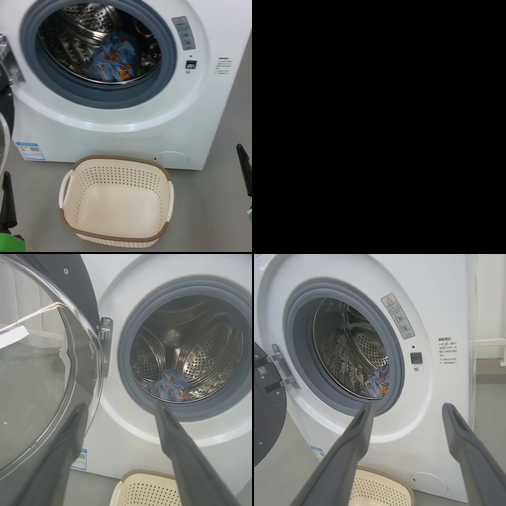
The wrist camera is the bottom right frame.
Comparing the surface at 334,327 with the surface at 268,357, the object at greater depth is the surface at 334,327.
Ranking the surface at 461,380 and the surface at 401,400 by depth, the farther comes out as the surface at 401,400.
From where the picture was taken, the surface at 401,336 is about 12.3 inches away.
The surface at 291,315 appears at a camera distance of 16.0 inches.
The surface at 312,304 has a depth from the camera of 16.1 inches.
